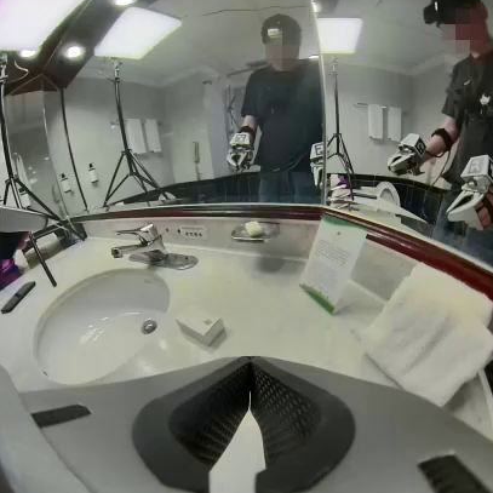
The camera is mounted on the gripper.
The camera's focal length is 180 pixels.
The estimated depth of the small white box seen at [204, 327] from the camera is 256 millimeters.
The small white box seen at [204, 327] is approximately 47 millimeters in width.
